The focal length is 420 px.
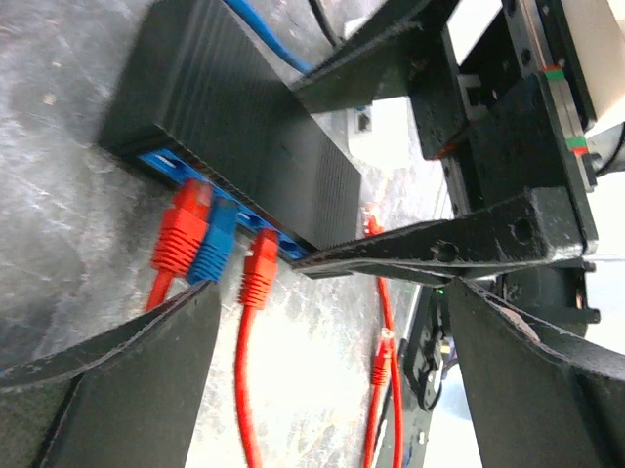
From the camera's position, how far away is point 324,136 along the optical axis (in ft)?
0.74

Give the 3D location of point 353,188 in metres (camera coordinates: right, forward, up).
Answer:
(0.024, 0.249, 0.027)

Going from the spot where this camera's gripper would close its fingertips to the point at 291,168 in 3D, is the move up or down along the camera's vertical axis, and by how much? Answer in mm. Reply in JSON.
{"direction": "up", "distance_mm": 49}

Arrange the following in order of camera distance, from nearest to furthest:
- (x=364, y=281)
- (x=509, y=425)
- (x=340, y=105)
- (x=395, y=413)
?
(x=509, y=425) < (x=340, y=105) < (x=364, y=281) < (x=395, y=413)

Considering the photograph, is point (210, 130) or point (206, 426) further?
point (206, 426)

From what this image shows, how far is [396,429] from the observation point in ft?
1.11

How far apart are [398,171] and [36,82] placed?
316 mm

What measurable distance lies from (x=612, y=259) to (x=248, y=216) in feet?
1.13

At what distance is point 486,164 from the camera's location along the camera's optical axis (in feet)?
0.54

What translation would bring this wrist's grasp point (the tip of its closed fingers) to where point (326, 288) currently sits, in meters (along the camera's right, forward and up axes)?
(0.002, 0.121, -0.016)

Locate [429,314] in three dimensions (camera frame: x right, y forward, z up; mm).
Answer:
(119, 421, -82)

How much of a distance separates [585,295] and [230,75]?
34.7cm

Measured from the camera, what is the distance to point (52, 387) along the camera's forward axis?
0.212ft

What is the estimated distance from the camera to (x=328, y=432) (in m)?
0.26

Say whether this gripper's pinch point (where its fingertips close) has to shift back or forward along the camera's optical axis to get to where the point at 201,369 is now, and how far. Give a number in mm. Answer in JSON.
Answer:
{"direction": "back", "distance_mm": 20}

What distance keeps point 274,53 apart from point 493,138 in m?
0.14

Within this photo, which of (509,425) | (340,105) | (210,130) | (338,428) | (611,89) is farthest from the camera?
(338,428)

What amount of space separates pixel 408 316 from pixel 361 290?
0.11 m

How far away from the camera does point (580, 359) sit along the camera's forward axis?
2.96 inches

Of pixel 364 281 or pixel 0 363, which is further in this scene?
pixel 364 281

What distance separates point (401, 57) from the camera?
0.627ft

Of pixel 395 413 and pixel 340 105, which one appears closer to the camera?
pixel 340 105

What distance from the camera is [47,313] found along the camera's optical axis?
0.13 metres

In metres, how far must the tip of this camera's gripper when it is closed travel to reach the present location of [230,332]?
0.07

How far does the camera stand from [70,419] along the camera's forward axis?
68 mm

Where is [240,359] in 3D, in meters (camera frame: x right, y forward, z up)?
(-0.029, 0.176, -0.052)

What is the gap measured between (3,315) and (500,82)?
0.19 m
